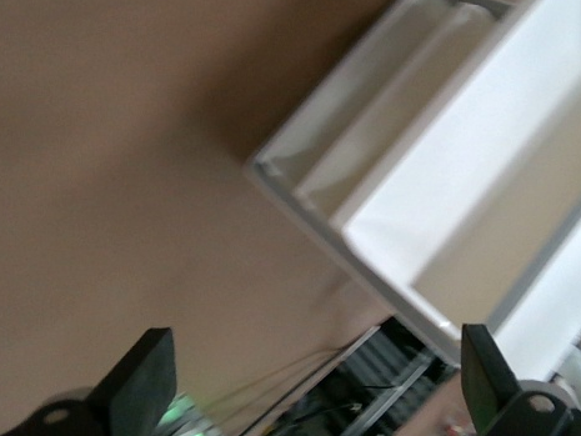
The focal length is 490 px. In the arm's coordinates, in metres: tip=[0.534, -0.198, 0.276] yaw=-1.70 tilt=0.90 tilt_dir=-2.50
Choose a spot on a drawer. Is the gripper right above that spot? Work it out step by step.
Drawer: pixel (511, 183)
Where the gripper would land: (61, 52)
Gap right in the image: about 0.258 m
Gap up in the image: about -0.138 m
Image right, in the arm's axes = (cos(yaw), sin(yaw)) = (cos(-1.70), sin(-1.70)) = (-0.129, -0.992)
Image up, in the arm's axes = (-sin(yaw), cos(yaw)) = (0.992, -0.129)
Move = gap right * image right + gap up * image up = 0.258 * (-0.129, -0.992) + (-0.138) * (0.992, -0.129) = (-0.170, -0.238) m
Goal = tip + move = (0.534, -0.198) + (-0.170, -0.238) = (0.364, -0.436) m
Length of the move = sqrt((-0.170)^2 + (-0.238)^2) = 0.292 m
Lined up (within 0.02 m)? 0.292 >= 0.02, so no
